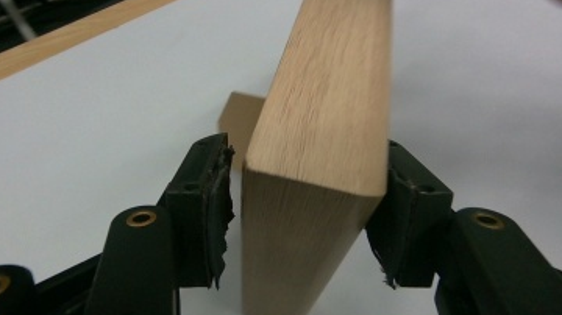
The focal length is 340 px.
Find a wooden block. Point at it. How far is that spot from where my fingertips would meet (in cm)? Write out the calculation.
Where the fingertips would meet: pixel (292, 157), depth ≈ 11.2 cm
Wooden block: pixel (314, 187), depth ≈ 7.1 cm
Ahead = object depth - fingertip depth = 7.1 - 11.2 = -4.1 cm
Right of the fingertips ≈ 0.1 cm
Down from the fingertips ≈ 0.6 cm
Straight-line distance = √(ahead² + right² + down²) = √((-4.1)² + 0.1² + 0.6²) = 4.1 cm
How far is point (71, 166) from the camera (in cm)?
23.4
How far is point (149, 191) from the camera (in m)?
0.215
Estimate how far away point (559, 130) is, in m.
0.221
